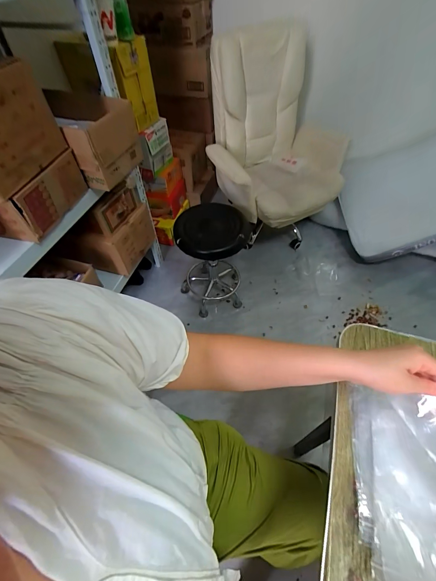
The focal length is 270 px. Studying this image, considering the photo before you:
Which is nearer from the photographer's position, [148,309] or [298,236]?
[148,309]

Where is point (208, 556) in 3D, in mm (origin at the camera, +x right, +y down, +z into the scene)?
(-9, 253, 255)

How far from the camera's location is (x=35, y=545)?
0.172 metres

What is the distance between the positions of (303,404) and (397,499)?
0.796 m

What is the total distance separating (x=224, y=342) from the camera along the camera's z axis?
41.1 centimetres

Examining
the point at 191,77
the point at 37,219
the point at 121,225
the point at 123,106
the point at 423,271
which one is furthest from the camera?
the point at 191,77

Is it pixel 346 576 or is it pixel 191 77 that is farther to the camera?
pixel 191 77

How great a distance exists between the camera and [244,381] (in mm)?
394

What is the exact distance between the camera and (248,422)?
110.5cm

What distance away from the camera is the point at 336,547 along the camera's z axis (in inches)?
13.00

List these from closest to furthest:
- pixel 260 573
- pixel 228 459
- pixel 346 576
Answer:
pixel 346 576 < pixel 228 459 < pixel 260 573

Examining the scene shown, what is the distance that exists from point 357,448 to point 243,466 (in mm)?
238

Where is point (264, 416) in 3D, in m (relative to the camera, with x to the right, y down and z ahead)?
(0.192, 0.524, 1.114)

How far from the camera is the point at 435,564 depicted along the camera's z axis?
0.313m

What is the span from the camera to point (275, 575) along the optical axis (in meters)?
0.836

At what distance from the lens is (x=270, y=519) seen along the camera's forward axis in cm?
50.4

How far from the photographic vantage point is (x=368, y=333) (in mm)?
511

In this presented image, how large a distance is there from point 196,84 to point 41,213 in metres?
1.933

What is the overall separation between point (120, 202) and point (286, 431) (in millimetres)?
1167

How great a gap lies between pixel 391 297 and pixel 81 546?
1615 millimetres

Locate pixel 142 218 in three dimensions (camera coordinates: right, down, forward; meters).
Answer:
(-0.371, -0.354, 1.314)

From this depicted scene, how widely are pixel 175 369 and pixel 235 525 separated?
1.225 ft

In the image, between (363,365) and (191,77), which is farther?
(191,77)
